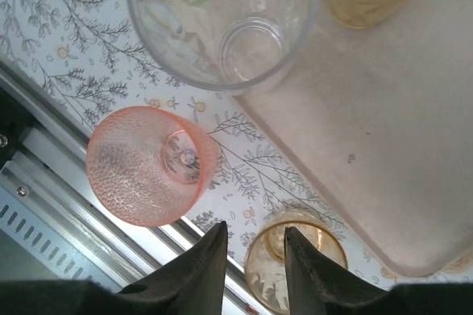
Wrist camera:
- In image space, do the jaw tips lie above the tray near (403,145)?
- No.
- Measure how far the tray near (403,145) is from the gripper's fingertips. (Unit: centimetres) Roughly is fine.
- It's 19cm.
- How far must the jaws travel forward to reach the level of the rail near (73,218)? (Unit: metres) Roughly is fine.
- Approximately 0.10m.
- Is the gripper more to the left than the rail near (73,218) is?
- no
